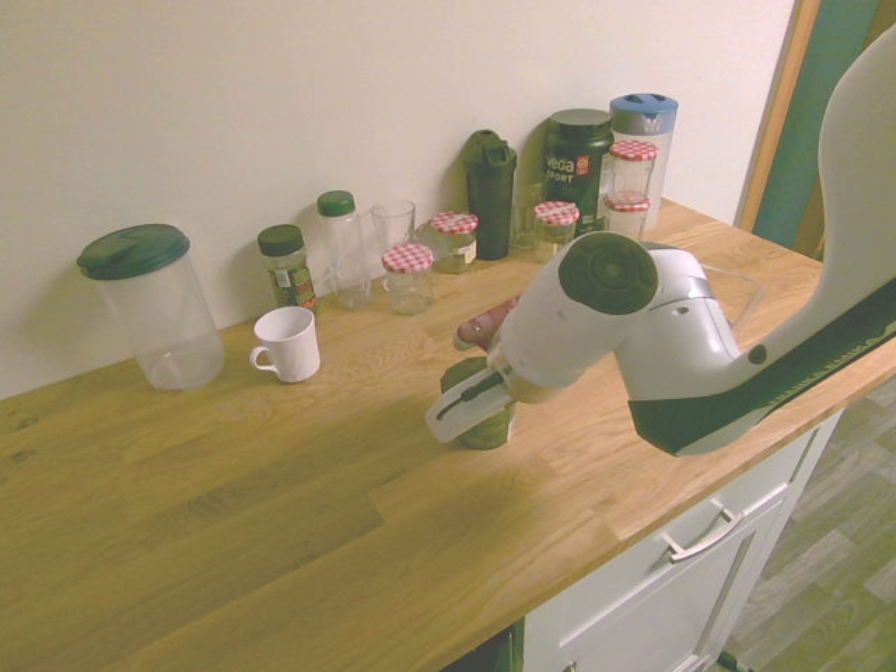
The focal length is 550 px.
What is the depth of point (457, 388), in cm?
51.7
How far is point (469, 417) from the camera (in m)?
0.513
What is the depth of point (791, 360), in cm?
35.1
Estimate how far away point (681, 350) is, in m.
0.425
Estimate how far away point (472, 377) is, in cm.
52.6
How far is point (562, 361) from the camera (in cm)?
44.0
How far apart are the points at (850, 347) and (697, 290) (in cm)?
12.5
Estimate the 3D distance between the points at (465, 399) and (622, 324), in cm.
16.4
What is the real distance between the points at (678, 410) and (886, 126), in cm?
21.7
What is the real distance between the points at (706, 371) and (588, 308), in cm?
10.6
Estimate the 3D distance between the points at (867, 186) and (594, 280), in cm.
15.9
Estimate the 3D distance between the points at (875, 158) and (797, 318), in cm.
10.1
